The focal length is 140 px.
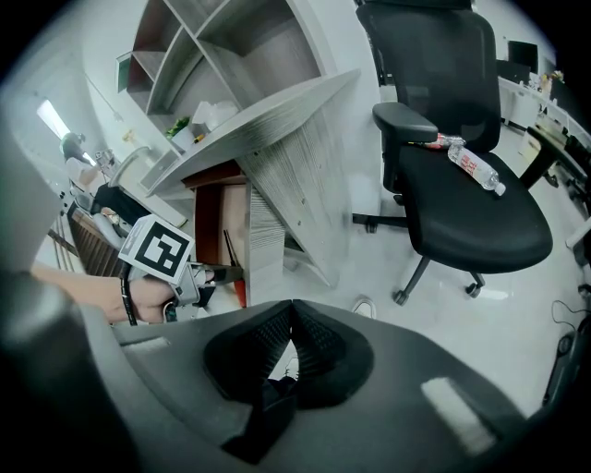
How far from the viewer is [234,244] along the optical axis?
0.27 meters

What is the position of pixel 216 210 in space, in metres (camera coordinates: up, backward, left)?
(0.049, -0.299, 0.178)

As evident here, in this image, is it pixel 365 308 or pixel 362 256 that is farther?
pixel 362 256

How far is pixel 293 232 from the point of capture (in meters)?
0.24

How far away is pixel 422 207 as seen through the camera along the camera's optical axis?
0.25 m

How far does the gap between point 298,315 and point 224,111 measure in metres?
0.56

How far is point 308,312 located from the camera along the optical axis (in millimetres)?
86

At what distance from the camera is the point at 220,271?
0.22 meters

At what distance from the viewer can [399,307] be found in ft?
1.60

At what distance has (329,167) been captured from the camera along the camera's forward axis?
321 millimetres

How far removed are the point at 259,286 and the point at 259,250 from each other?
58mm

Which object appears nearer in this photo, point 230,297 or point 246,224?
point 246,224

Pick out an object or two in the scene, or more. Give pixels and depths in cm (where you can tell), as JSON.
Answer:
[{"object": "black office chair", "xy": [461, 204]}, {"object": "plastic bottle", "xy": [476, 169]}, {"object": "screwdriver", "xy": [238, 292], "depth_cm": 26.0}, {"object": "drawer", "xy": [217, 225], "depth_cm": 30.8}]

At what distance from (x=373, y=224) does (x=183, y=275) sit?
0.79 metres

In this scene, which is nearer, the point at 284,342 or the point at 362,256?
the point at 284,342

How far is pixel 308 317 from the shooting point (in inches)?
3.27

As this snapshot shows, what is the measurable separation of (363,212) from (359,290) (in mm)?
393

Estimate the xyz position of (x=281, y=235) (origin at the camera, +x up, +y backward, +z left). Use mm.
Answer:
(-6, -228, 21)
